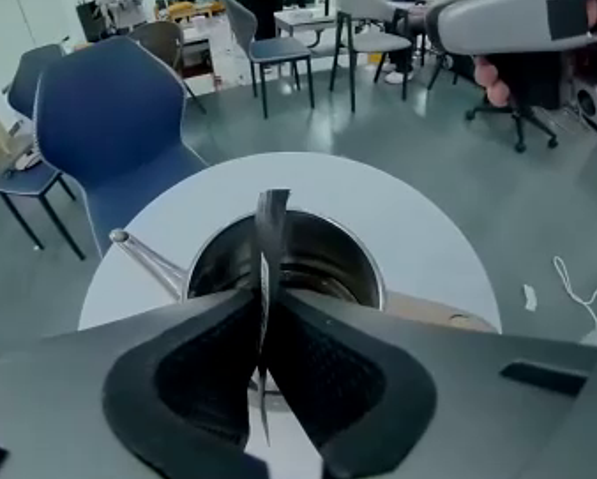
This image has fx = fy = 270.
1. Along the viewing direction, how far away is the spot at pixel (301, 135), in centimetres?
~172.9 cm.
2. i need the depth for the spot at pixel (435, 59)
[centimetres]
~245.7 cm.
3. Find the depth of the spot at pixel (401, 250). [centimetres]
~38.8 cm.
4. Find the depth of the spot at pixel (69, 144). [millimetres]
~573 mm.
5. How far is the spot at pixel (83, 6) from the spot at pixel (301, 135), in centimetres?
~796.4 cm.
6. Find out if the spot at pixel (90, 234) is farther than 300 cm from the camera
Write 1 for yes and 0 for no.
0
